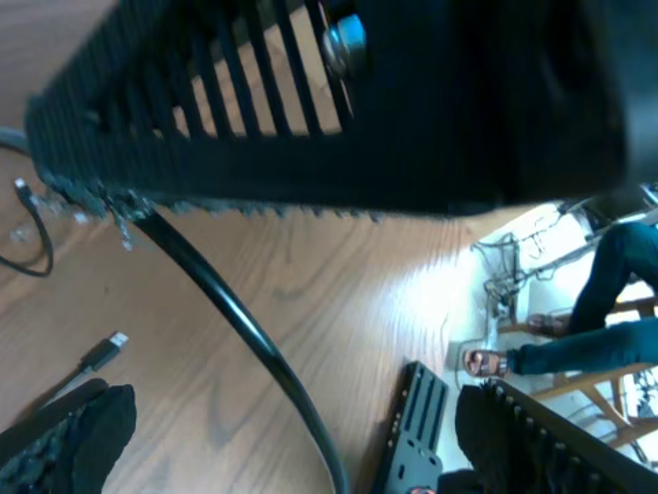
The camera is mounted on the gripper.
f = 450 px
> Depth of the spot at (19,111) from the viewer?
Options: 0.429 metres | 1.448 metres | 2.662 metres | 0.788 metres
0.429 metres
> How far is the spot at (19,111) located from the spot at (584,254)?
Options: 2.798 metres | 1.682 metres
2.798 metres
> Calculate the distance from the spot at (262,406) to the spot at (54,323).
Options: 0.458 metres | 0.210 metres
0.210 metres
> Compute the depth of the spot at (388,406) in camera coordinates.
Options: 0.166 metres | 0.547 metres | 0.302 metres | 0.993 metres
0.547 metres
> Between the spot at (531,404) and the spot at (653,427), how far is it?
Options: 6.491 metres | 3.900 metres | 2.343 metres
2.343 metres
